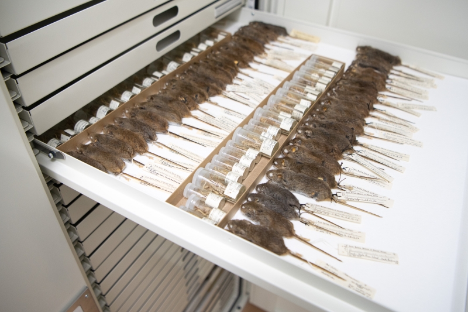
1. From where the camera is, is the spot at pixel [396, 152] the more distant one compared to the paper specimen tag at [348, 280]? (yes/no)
Yes.
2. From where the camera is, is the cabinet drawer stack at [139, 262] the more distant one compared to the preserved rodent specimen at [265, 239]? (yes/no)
Yes.
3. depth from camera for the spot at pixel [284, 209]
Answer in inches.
27.2 in.
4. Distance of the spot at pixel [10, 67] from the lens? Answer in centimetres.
64.3 cm.
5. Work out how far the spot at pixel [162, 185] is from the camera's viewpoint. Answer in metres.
0.723 m.
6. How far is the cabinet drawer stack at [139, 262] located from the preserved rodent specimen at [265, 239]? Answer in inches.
18.8 in.
